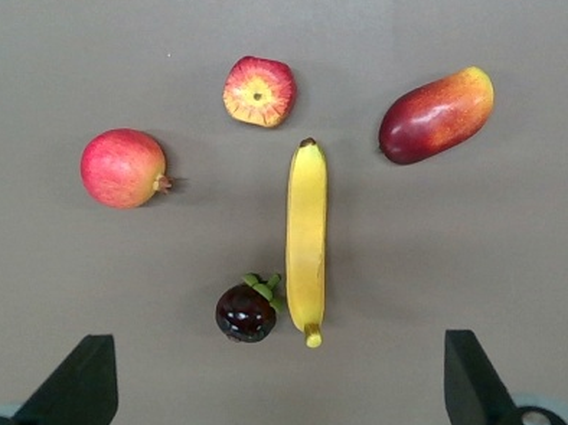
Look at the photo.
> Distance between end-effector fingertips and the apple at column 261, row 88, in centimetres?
35.6 centimetres
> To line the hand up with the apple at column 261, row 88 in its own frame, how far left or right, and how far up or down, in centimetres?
4.2 centimetres left, 7.3 centimetres up
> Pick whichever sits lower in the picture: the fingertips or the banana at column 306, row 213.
the fingertips
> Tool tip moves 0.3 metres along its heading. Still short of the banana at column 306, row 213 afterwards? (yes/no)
yes
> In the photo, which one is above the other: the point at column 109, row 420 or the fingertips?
the fingertips
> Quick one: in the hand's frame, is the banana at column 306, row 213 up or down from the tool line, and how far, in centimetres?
4.8 centimetres down
